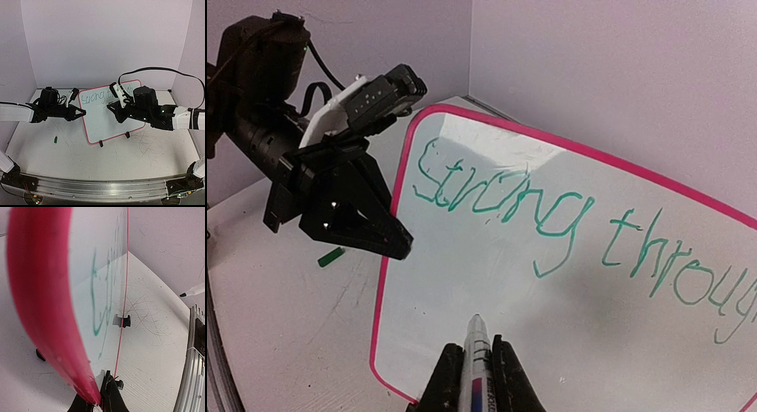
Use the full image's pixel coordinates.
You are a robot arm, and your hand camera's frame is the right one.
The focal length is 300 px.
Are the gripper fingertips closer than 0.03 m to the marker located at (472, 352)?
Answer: yes
